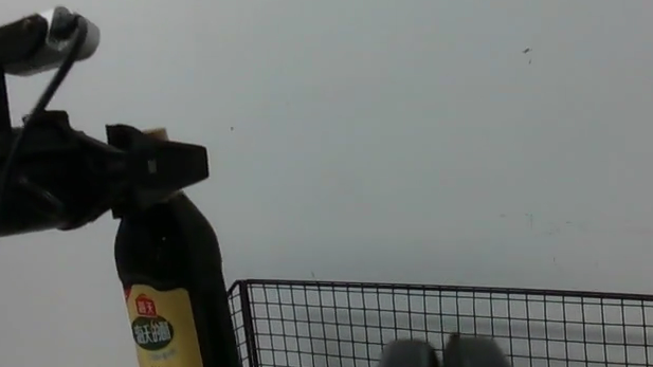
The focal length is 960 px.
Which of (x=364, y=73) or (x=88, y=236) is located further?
(x=88, y=236)

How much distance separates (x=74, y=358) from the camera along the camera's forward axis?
0.97 metres

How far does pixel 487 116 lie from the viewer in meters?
0.67

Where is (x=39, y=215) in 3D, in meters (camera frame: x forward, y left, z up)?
(0.558, 0.160, -0.018)

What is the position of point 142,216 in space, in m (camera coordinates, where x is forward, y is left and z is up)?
(0.621, 0.116, -0.021)

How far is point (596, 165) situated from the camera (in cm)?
63.1

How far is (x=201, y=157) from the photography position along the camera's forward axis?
0.65 metres

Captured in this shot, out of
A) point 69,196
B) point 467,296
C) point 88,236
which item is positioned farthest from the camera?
point 88,236

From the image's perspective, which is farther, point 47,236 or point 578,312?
point 47,236

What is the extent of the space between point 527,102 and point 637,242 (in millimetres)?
120

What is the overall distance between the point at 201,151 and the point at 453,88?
0.18 meters

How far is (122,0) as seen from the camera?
0.83 metres

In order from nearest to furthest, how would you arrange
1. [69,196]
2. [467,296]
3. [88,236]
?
[69,196], [467,296], [88,236]

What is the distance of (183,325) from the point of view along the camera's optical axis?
0.63m

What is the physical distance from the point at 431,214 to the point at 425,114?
0.07 m

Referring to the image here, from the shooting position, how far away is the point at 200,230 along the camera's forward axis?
0.64m

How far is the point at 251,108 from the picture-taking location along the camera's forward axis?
0.78 meters

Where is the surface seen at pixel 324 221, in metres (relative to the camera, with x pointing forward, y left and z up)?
(0.762, 0.002, -0.030)

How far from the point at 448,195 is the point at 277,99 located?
0.526 ft

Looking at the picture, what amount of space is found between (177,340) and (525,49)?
0.979ft

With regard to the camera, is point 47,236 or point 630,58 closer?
point 630,58

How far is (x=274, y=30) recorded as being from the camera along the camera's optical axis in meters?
0.75

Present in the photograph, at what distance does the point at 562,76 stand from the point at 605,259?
0.13 metres
